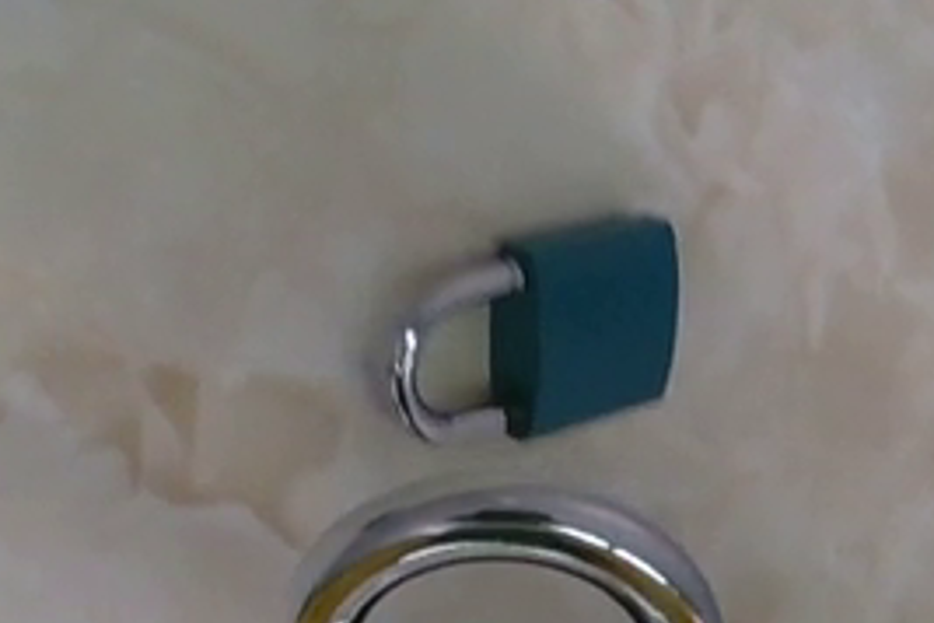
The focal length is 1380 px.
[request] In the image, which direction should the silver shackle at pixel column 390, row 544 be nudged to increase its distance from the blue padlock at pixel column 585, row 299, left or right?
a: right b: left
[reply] b
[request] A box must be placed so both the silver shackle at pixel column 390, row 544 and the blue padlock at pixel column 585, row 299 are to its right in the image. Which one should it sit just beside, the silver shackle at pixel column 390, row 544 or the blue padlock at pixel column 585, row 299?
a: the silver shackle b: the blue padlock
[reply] a
